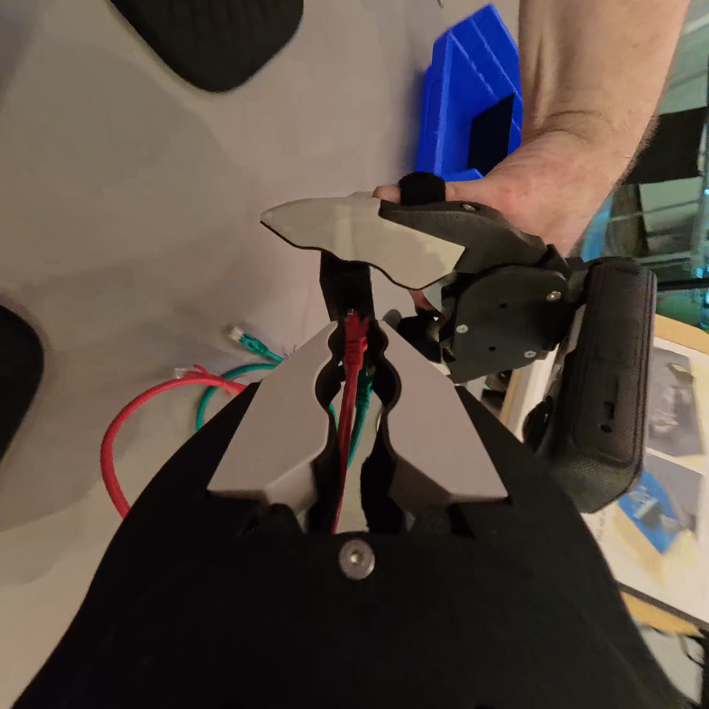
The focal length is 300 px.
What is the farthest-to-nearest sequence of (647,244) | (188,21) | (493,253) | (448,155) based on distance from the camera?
1. (647,244)
2. (448,155)
3. (188,21)
4. (493,253)

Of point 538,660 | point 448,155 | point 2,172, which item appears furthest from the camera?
point 448,155

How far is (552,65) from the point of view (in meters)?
0.152

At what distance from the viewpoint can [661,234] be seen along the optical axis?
4386 mm

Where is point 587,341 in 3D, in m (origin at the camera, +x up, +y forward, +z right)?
(0.005, 0.114, 0.089)

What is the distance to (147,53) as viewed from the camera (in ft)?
0.794

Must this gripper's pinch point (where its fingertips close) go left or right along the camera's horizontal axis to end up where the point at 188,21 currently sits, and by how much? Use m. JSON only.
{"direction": "left", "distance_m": 0.138}

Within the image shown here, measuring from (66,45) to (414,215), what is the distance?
296 millimetres

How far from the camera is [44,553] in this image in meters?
0.221

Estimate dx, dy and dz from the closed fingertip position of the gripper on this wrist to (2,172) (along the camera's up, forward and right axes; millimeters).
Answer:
(106, 45, -234)

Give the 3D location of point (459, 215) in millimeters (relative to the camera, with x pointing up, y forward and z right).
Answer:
(56, 119, 42)

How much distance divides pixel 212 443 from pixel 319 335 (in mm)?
58

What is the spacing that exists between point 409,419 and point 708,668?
164.9 cm

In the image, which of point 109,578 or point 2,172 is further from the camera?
point 2,172

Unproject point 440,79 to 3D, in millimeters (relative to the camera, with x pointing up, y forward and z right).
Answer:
(378, 409, 118)

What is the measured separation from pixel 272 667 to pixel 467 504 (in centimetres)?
4.3

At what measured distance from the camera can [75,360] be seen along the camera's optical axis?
0.742 ft

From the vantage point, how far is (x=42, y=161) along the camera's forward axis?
0.209 meters

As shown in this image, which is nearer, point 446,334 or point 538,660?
point 538,660

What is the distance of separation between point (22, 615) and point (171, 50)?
44.6 centimetres

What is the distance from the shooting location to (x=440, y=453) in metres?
0.072

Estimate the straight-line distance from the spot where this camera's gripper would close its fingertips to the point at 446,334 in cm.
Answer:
5.7

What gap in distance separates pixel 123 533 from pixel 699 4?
578.1 centimetres

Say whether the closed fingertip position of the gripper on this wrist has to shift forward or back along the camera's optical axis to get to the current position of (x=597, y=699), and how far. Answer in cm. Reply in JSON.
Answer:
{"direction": "back", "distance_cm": 11.5}

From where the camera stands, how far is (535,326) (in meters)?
0.149

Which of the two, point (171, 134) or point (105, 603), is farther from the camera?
point (171, 134)

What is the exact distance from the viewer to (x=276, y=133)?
1.031ft
